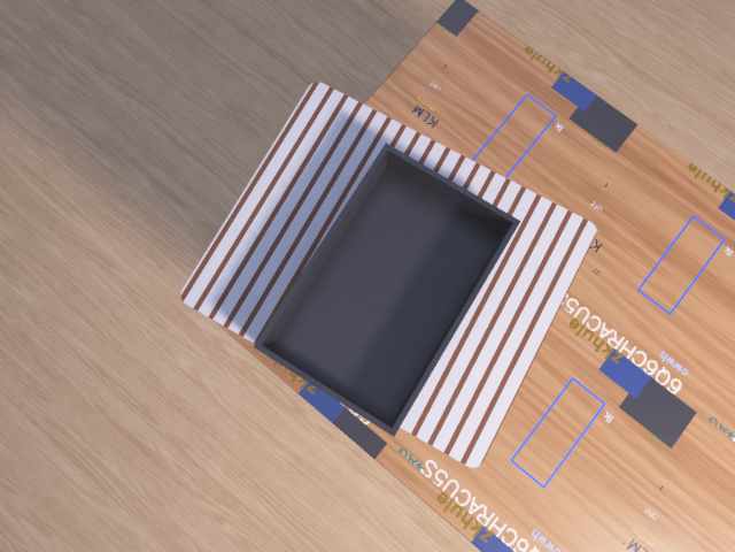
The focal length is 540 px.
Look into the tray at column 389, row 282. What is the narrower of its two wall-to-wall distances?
17.6cm.
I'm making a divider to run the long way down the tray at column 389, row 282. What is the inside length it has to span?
28.0cm.
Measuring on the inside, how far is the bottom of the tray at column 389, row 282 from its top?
5.2cm.
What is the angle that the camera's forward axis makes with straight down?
10°.
